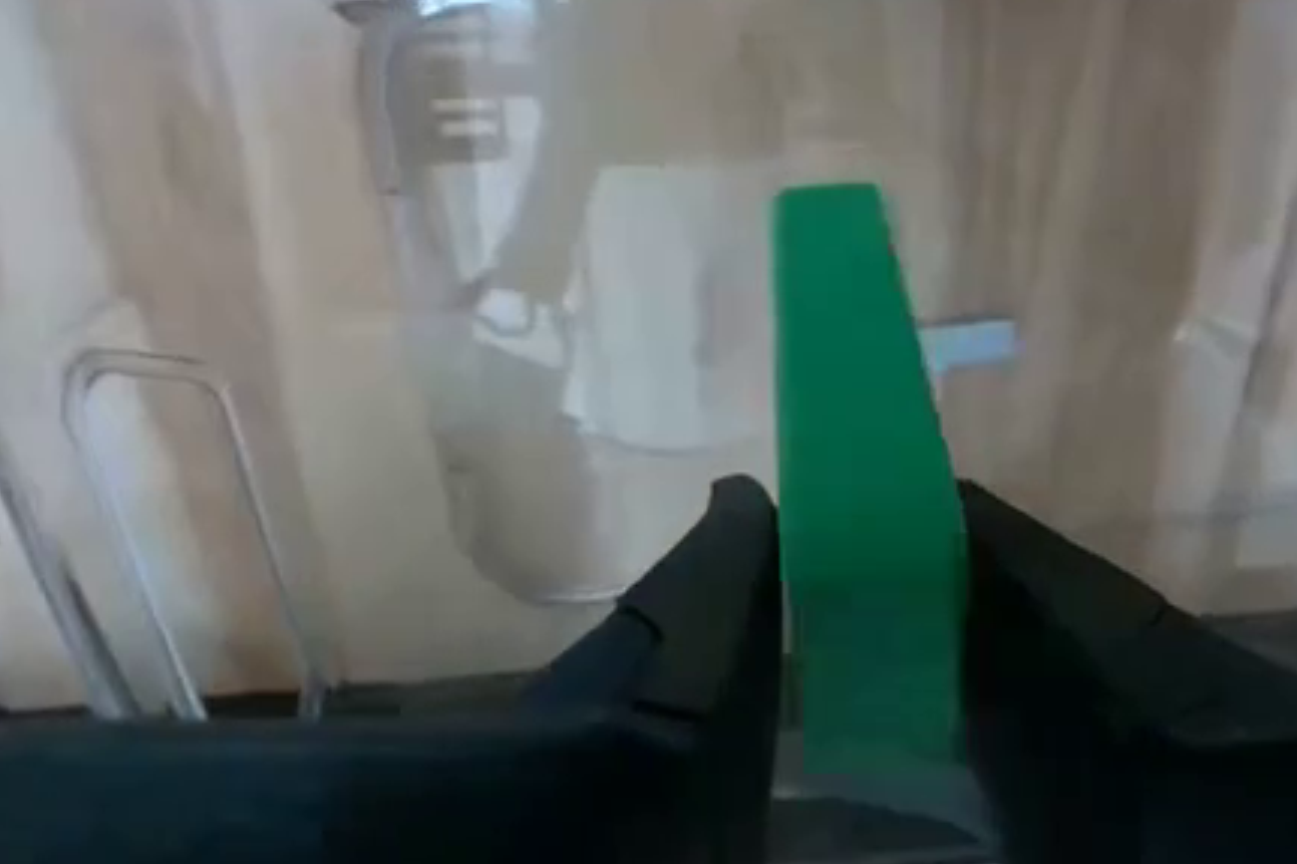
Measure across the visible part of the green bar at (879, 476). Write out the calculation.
Real span ≈ 1.6 cm
Edges: (780, 484), (951, 472)
Apparent span = √((951 - 780)² + (484 - 472)²) = 171 px
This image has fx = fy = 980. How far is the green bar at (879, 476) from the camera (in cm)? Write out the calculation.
Depth = focal length · real span / apparent span = 980 · 1.6 / 171 = 9.2 cm
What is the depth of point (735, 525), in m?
0.091
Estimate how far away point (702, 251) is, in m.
0.204
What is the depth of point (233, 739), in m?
0.036
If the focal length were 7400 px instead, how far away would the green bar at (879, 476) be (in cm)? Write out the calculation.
Depth = focal length · real span / apparent span = 7400 · 1.6 / 171 = 69.2 cm
